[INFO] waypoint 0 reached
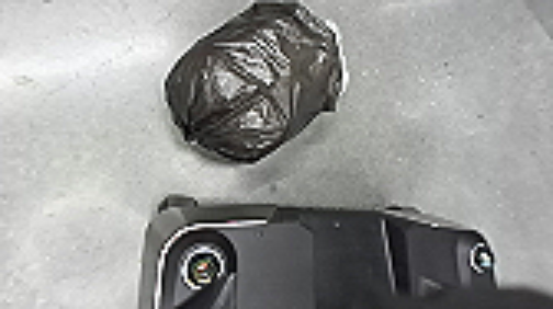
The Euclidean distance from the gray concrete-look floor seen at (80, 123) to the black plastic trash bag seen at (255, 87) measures 15.8 inches.
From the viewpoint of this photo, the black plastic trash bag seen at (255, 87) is 20.7 inches away.
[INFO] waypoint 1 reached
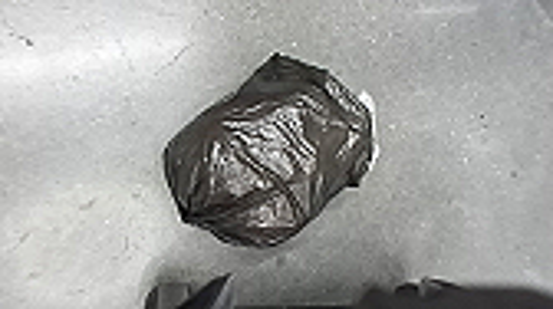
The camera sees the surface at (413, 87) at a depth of 33.2 inches.
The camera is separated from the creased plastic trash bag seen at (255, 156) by 16.7 inches.
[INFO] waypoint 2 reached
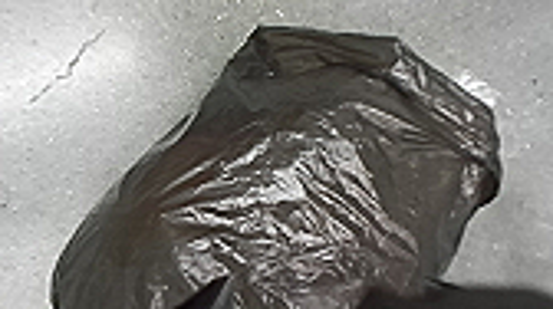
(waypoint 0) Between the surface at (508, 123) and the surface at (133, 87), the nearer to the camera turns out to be the surface at (133, 87).
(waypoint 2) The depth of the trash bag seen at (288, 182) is 6.3 inches.
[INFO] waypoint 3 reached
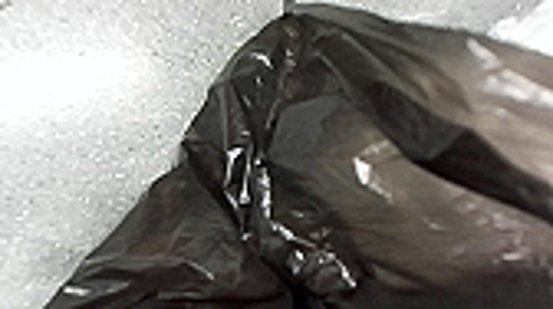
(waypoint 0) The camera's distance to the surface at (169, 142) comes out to 27.2 inches.
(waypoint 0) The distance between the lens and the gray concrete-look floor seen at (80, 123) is 25.2 inches.
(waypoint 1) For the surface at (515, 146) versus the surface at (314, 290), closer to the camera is the surface at (314, 290).
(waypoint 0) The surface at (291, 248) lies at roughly 18.3 inches from the camera.
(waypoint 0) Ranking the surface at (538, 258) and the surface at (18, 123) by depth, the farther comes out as the surface at (538, 258).
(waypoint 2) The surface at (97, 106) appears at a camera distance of 12.7 inches.
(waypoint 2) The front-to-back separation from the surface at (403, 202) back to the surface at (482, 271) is 15.1 inches.
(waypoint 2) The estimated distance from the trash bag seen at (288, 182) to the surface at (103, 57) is 11.3 inches.
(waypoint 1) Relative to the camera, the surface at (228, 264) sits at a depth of 24.9 inches.
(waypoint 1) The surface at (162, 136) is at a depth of 23.5 inches.
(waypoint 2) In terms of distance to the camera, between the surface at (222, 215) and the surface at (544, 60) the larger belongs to the surface at (544, 60).
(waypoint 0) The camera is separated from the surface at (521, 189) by 46.1 inches.
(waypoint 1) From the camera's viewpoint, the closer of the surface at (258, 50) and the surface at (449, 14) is the surface at (258, 50).
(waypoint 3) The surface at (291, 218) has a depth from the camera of 5.5 inches.
